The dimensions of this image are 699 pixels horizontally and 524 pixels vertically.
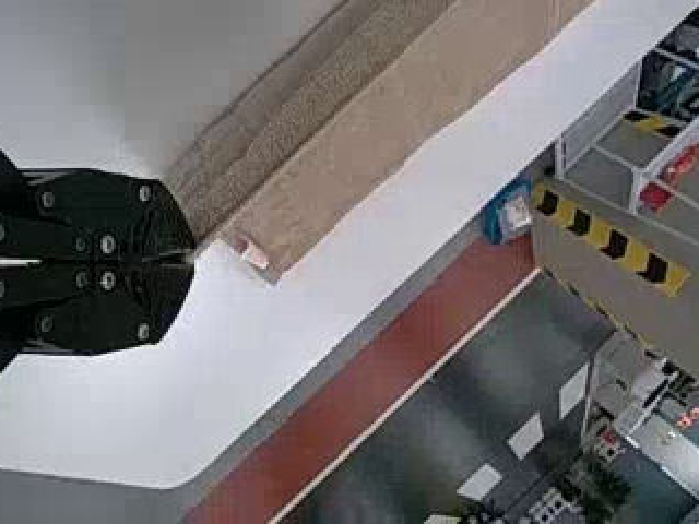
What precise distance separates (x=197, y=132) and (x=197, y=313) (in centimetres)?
17.7

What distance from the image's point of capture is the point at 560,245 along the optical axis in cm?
252.5

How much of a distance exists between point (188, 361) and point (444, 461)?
4.905 meters

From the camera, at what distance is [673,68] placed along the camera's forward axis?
2.458m

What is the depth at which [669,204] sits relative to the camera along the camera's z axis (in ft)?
6.983

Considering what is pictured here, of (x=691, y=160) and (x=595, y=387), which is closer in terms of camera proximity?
(x=691, y=160)

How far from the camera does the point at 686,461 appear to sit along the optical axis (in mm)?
11271

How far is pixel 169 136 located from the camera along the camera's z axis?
13.85 inches

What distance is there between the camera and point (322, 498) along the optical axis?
333.9 centimetres

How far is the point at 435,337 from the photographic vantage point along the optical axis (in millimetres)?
2825

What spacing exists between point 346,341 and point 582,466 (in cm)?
1229.0

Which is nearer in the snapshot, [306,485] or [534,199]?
[534,199]

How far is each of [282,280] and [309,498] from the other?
122.97 inches

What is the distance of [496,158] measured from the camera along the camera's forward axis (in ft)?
1.915

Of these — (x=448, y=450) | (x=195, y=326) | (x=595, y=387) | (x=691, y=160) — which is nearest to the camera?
(x=195, y=326)

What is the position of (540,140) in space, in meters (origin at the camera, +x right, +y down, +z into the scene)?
(0.249, -0.158, 0.615)

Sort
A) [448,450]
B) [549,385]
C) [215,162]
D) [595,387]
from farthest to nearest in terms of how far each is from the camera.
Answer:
[595,387], [549,385], [448,450], [215,162]

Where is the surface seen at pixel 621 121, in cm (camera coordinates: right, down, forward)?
(138.8, -72.0, 240.0)

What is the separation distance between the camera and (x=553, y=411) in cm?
696.2

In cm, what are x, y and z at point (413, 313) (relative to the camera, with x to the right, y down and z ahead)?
(33.5, 26.7, 247.5)

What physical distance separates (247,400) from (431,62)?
0.426 meters

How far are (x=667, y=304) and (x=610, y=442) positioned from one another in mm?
11656

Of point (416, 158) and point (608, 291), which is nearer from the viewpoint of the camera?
point (416, 158)
